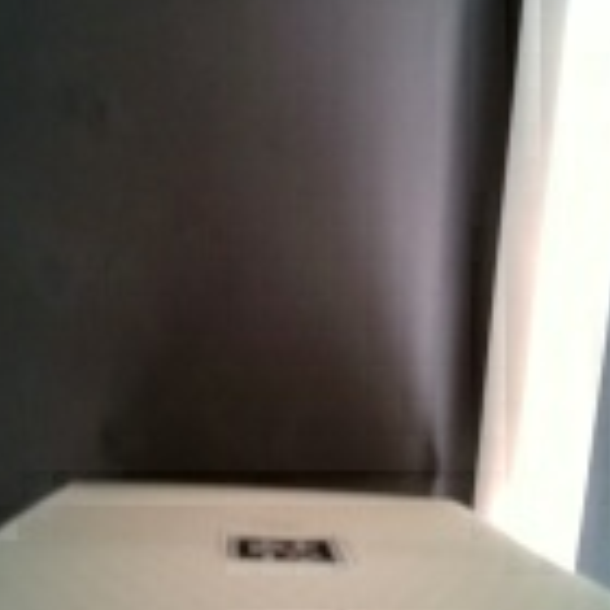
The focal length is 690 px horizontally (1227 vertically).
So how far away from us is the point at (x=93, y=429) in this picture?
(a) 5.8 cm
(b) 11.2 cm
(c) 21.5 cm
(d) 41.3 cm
c
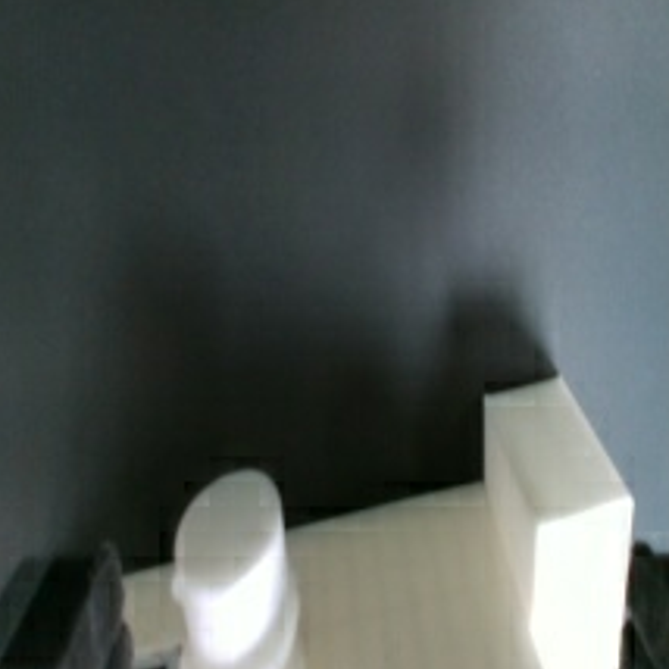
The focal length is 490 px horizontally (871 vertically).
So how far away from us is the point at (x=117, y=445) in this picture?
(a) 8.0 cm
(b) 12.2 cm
b
